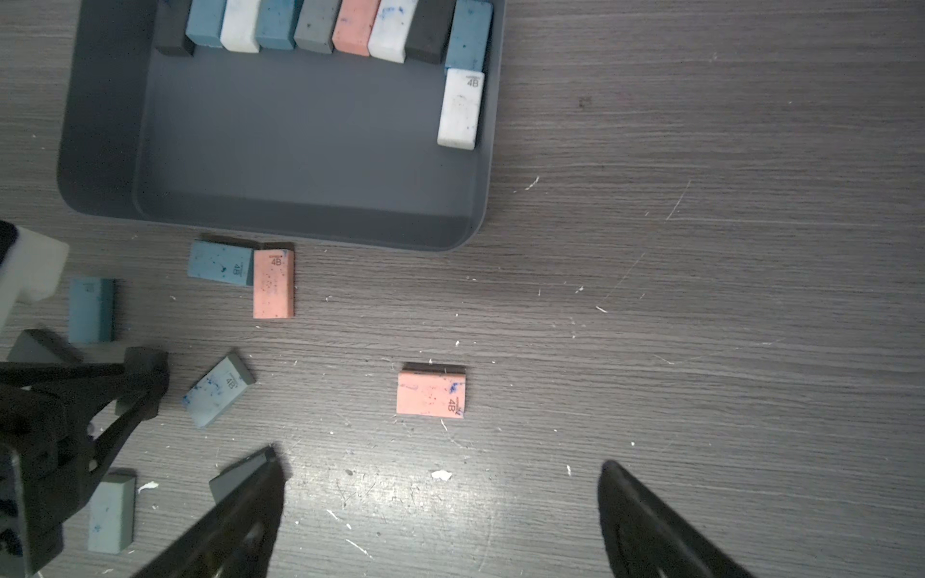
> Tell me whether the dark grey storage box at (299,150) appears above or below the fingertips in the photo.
above
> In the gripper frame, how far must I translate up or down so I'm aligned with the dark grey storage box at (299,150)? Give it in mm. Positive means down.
-68
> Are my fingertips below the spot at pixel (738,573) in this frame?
no
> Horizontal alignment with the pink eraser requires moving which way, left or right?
left
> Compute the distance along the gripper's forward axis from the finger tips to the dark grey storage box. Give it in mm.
186
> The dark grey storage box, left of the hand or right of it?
left
